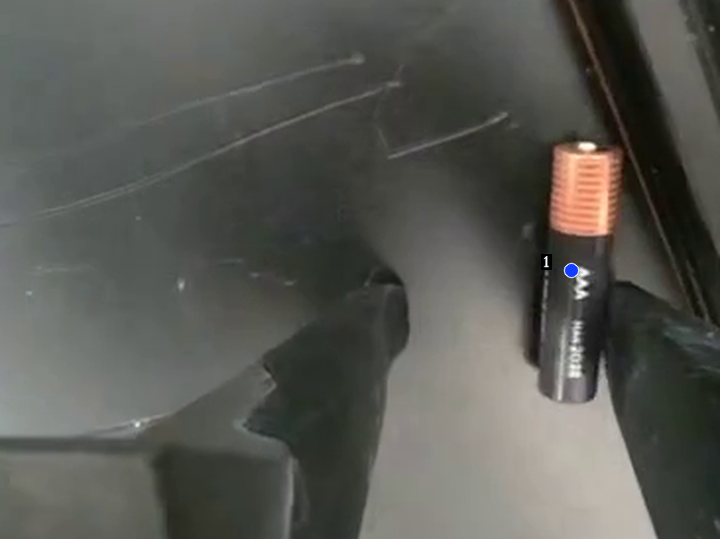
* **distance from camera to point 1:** 99 millimetres
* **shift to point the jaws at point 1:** 13 millimetres right and 11 millimetres up
